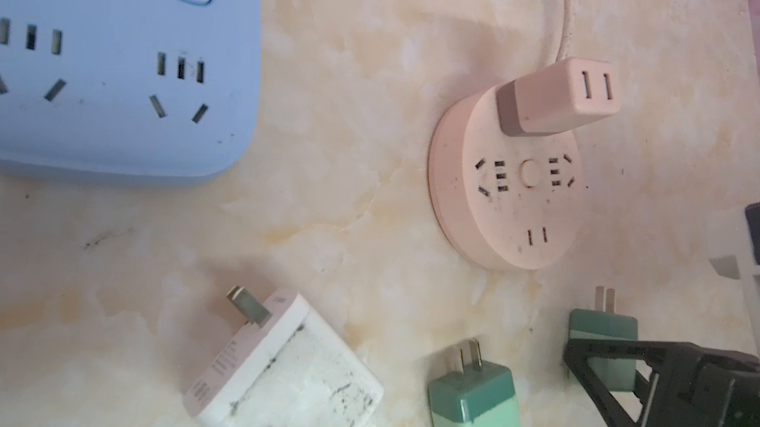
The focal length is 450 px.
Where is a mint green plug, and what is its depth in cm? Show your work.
Location: (470, 396)
Edge pixels: (432, 420), (517, 406)
Apparent span = sqrt((517 - 432)**2 + (420 - 406)**2) = 86 px
Physical span ~ 4.4 cm
Distance = focal length * physical span / apparent span = 450 * 4.4 / 86 = 23.0 cm
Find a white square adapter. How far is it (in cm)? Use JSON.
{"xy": [284, 382], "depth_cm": 16.3}
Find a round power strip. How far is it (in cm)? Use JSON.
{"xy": [505, 185], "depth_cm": 23.9}
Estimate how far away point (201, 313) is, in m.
0.18
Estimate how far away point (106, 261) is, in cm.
16.4
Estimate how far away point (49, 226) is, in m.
0.16
